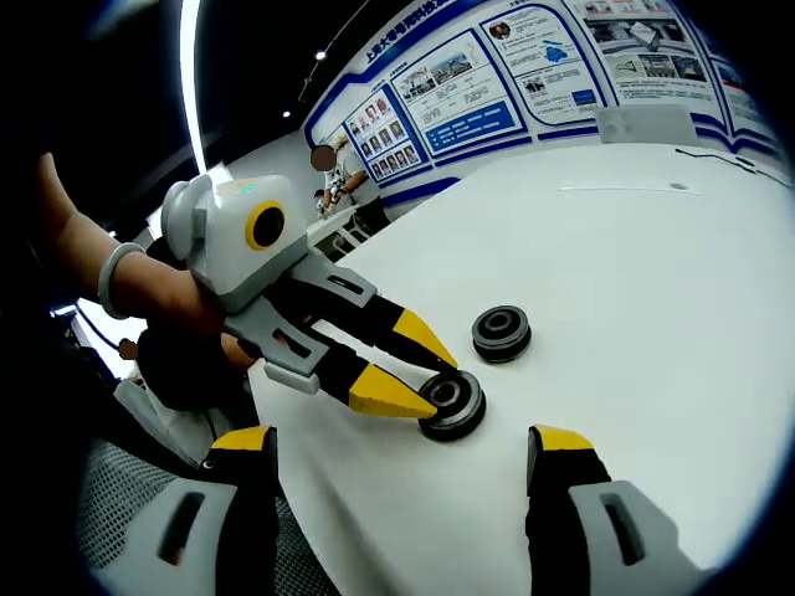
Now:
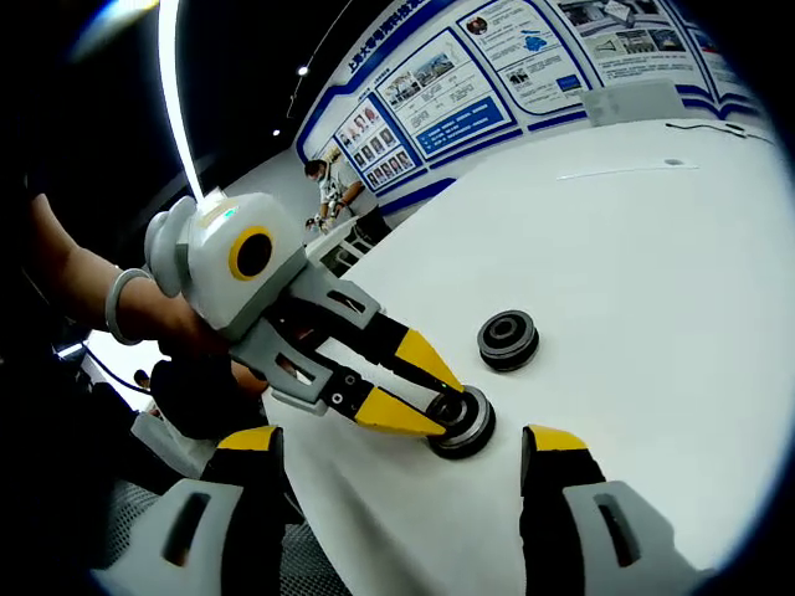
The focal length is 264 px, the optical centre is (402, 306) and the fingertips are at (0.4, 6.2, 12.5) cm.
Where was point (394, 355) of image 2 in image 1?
[392, 331]
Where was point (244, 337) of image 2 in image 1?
[242, 310]
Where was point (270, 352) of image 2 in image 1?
[267, 326]
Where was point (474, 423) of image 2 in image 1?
[466, 407]
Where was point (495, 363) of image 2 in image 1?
[487, 353]
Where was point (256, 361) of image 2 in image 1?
[252, 333]
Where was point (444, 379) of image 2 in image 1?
[442, 356]
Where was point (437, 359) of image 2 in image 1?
[434, 339]
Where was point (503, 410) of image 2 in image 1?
[493, 397]
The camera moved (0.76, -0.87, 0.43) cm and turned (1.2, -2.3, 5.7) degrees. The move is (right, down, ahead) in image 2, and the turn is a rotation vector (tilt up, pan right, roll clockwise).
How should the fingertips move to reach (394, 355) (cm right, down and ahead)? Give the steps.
Same point in image 1: (392, 331)
Lens distortion: small
With the camera's turn undone = (392, 331) rotated by (-1.2, 2.3, -5.7) degrees = (405, 337)
Parallax in y = 337 - 355 = -18 px
Pixels from centre = 337 - 306 = 31 px
Depth = (focal length × move down - pixels from centre × move ahead) / parallax = (264 × (-0.87) - 31 × 0.43) / (-18) = (-229.68 - 13.33) / (-18) = -243.01 / (-18) = 13.5 cm
Right of the camera = (x - centre x) × depth / focal length = (394 - 402) × 13.5 / 264 = -0.4 cm
Down from the camera = (y - centre y) × depth / focal length = (355 - 306) × 13.5 / 264 = 2.5 cm
From the fingertips = (right, down, depth) - fingertips = (-0.4, 2.5, 13.5) - (0.4, 6.2, 12.5) = (-0.8, -3.7, 1.0) cm
Between the fingers? no
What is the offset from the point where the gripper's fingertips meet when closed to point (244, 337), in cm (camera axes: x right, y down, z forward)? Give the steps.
Same point in image 1: (242, 310)
Lens distortion: too large to triangulate
Depth by eye ≈ 13.5 cm
Right of the camera ≈ -9.4 cm
Down from the camera ≈ 1.8 cm
From the fingertips = (right, down, depth) - fingertips = (-9.4, 1.8, 13.5) - (0.4, 6.2, 12.5) = (-9.8, -4.4, 1.0) cm
Between the fingers? no
